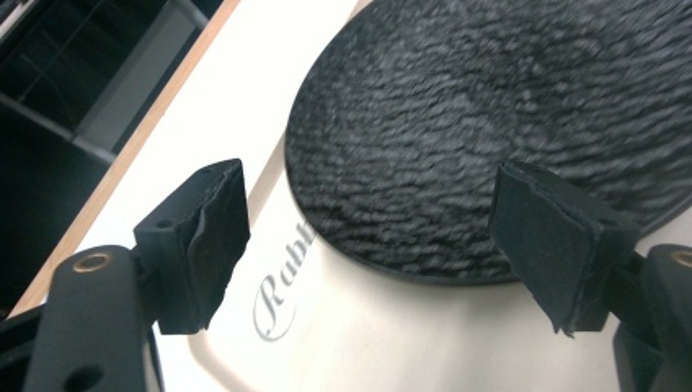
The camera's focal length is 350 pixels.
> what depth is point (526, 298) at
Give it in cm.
Approximately 13 cm.
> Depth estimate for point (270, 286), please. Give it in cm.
It's 19 cm away.
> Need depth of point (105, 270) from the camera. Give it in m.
I'd estimate 0.07 m.
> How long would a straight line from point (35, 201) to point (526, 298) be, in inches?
About 65 in, straight-line.
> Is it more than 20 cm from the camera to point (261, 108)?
yes
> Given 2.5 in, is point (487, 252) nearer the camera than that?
no
